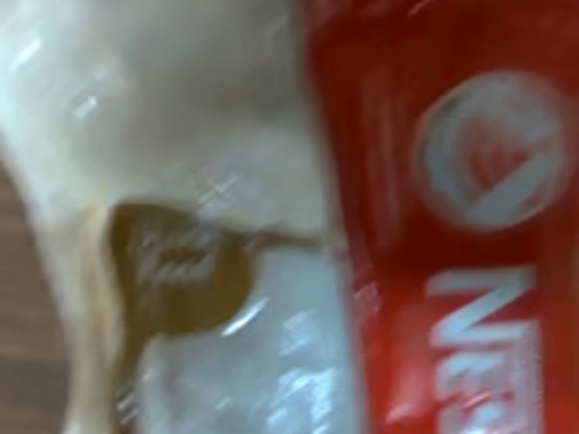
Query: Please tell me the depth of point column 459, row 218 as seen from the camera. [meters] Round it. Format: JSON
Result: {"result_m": 0.10}
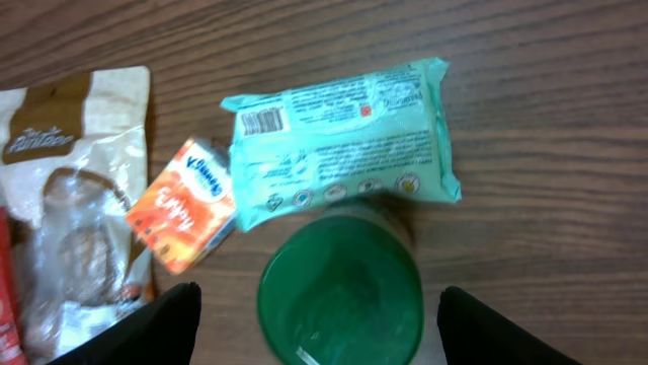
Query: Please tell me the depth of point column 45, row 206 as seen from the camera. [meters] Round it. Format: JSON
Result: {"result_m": 0.23}
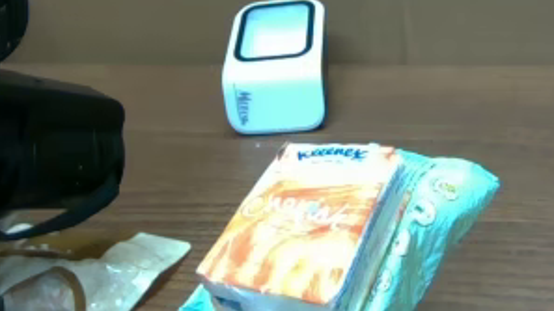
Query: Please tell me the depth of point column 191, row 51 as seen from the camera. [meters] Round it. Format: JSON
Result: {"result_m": 0.75}
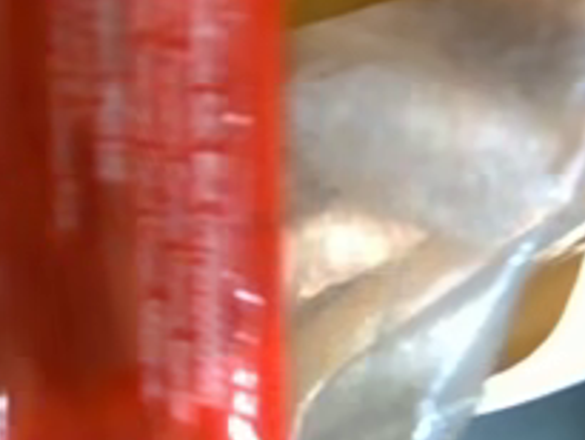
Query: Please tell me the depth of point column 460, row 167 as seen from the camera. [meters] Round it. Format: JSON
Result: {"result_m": 0.15}
